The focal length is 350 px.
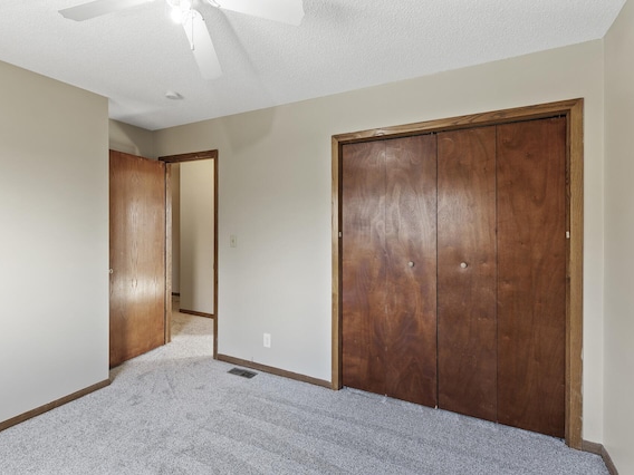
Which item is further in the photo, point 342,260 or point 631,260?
point 342,260

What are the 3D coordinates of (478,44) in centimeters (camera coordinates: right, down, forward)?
(94, -113, 206)

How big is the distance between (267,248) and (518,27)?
2318mm

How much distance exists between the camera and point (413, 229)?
2577 mm

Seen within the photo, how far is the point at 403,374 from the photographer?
2.63 metres

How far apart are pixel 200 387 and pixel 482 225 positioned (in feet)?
8.09

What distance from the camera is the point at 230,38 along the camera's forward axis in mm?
1977

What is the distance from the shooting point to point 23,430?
2.22m

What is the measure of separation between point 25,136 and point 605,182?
3.63m

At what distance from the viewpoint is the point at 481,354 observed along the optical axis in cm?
239

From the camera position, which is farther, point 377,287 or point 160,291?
point 160,291

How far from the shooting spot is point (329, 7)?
5.69 feet

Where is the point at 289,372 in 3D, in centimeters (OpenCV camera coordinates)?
(-24, 117, 304)

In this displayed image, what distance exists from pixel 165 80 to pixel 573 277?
2980 millimetres

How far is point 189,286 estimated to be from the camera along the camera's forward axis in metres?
5.30

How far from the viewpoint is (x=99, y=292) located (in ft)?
9.36

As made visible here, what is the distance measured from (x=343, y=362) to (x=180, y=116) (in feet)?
8.91

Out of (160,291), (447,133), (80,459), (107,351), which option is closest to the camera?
(80,459)

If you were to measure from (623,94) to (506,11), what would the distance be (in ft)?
2.33

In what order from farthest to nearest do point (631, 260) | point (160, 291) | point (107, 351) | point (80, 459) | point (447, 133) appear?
point (160, 291) → point (107, 351) → point (447, 133) → point (80, 459) → point (631, 260)

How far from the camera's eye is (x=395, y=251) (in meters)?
2.65

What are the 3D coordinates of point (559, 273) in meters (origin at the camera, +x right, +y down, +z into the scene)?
(1.49, 0.22, 2.17)

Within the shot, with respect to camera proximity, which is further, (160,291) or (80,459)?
(160,291)
